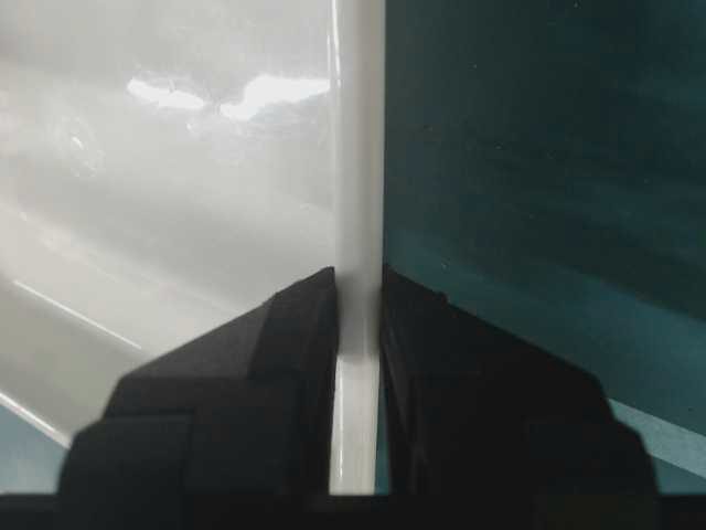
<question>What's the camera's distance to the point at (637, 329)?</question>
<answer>14.7 cm</answer>
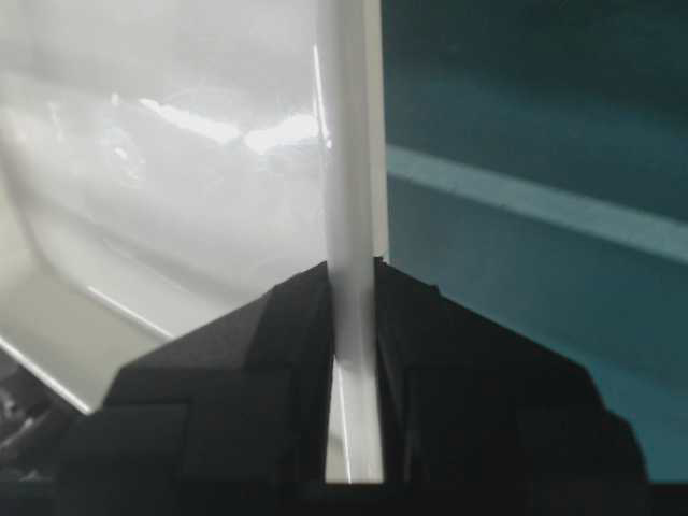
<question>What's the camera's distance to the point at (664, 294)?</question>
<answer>20.6 cm</answer>
